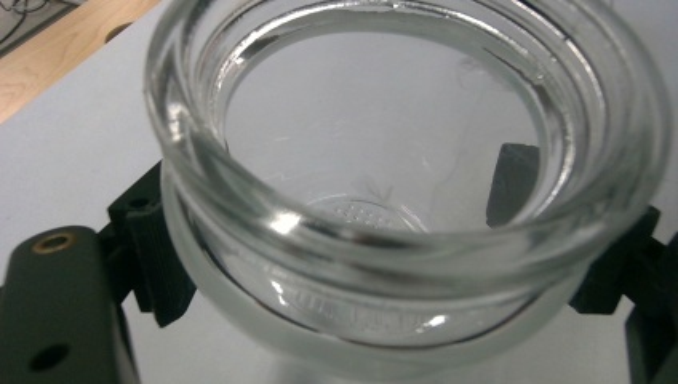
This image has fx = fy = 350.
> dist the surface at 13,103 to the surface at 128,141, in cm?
11.4 cm.
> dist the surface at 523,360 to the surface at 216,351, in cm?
15.0 cm.
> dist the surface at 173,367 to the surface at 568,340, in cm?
19.5 cm.
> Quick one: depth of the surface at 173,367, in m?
0.165 m.
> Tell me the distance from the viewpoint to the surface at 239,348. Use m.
0.170 m.
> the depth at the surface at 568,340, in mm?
172 mm.
